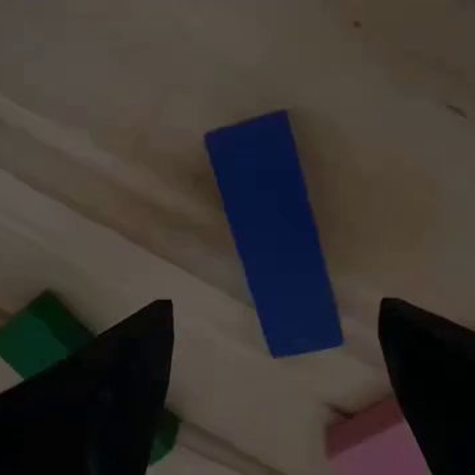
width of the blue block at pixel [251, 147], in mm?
roughly 23 millimetres
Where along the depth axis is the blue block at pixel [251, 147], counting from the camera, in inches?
roughly 4.5 inches
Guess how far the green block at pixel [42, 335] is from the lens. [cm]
roughly 14.2 centimetres
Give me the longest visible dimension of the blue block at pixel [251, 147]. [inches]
roughly 2.8 inches
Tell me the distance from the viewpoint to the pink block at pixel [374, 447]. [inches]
roughly 5.8 inches
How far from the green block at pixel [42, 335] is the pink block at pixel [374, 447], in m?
roughly 0.119 metres
